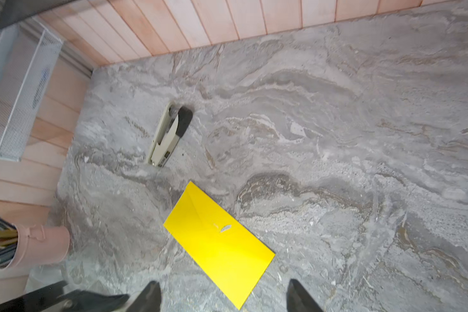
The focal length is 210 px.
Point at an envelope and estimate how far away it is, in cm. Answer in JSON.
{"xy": [218, 244], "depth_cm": 40.8}
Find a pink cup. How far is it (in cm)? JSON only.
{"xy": [40, 244], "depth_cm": 51.2}
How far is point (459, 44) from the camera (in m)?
0.338
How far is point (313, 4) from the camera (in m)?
0.424
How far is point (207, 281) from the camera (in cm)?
40.1
